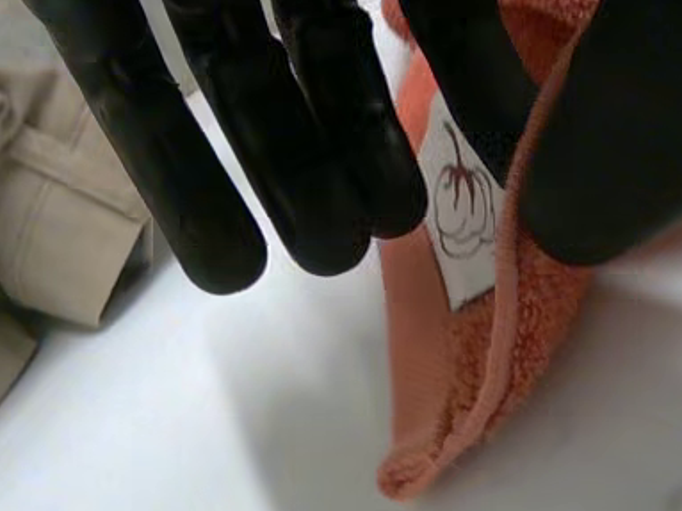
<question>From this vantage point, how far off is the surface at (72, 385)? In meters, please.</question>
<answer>~0.255 meters.</answer>
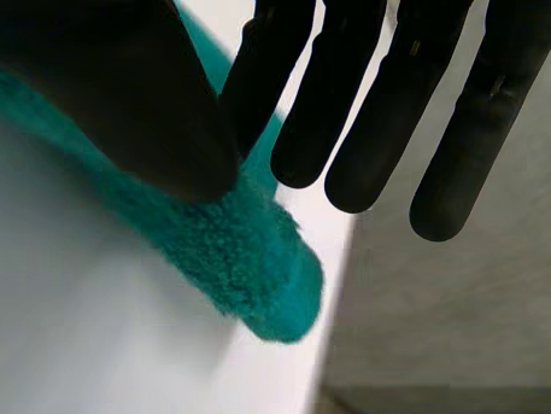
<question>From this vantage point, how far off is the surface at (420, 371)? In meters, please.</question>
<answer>~1.156 meters.</answer>
